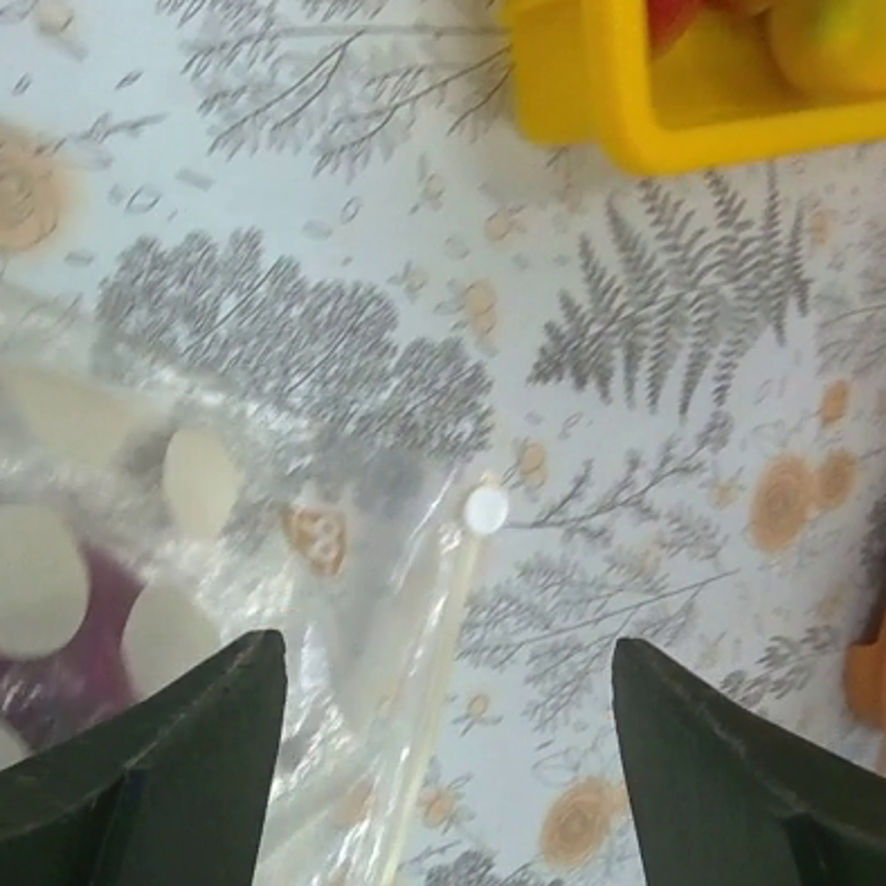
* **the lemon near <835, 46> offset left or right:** 0.126 meters to the right.
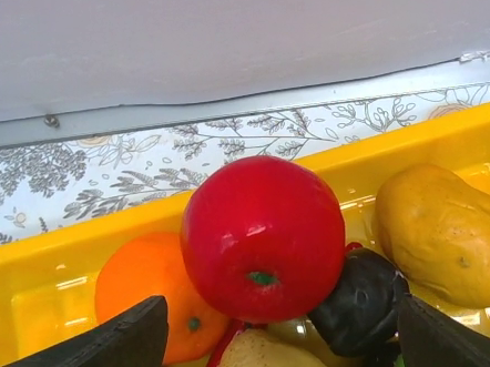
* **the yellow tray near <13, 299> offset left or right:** 0.186 meters to the left.
